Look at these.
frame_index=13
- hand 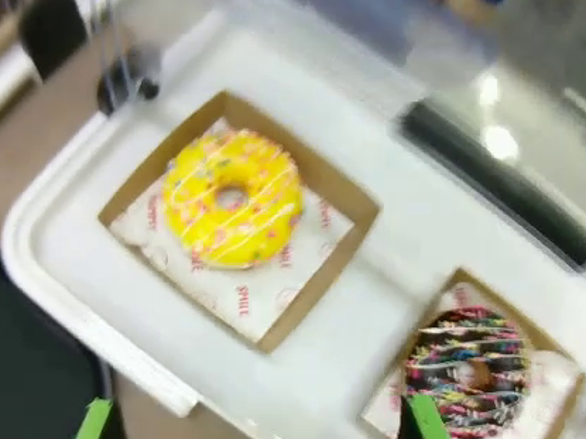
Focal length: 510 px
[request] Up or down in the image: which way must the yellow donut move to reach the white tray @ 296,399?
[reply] Down.
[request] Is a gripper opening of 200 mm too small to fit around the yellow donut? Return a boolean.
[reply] False
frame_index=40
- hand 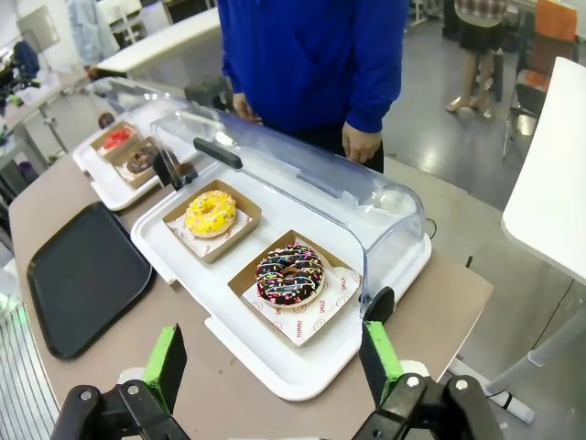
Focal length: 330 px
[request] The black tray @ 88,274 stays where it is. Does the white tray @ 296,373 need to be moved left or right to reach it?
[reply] Left.
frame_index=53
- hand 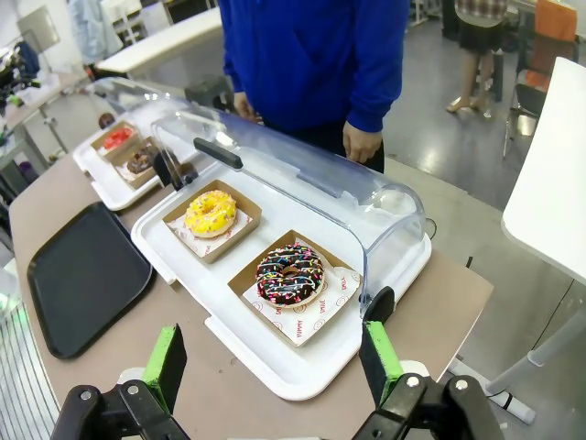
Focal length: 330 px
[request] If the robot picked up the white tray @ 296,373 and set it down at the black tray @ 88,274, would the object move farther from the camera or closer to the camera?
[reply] Farther.
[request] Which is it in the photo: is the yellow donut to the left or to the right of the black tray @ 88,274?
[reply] Right.
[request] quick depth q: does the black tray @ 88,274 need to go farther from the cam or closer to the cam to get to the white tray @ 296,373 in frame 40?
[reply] Closer.
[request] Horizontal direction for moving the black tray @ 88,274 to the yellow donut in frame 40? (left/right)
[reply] Right.
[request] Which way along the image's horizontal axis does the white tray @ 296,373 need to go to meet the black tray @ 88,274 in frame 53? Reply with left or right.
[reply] Left.
